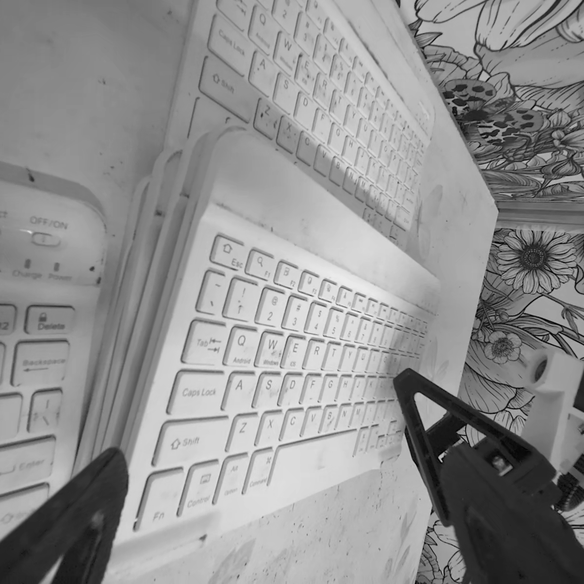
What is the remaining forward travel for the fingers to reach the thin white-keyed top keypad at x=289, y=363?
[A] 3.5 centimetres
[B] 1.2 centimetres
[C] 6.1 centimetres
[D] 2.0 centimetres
C
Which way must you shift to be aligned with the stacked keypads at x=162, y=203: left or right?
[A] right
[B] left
B
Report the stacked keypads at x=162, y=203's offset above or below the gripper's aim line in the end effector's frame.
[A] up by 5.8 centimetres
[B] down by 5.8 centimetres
A
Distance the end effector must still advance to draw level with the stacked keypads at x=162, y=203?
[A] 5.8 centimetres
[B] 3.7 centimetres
A
